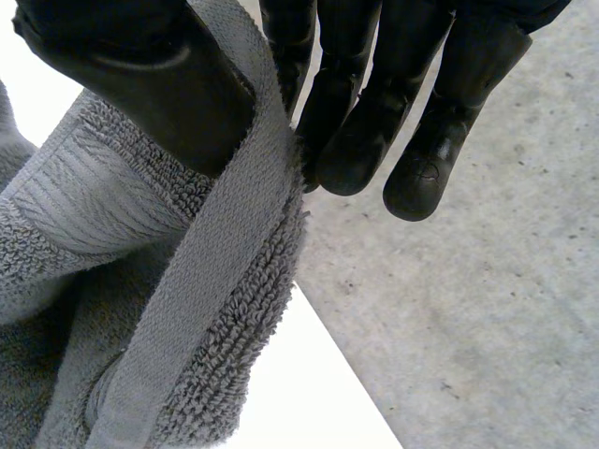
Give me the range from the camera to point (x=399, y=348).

56.7 centimeters

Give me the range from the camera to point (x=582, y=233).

48.6 centimeters

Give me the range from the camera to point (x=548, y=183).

50.9 centimeters

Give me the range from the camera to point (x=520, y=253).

51.3 centimeters

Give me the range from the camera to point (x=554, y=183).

50.6 centimeters

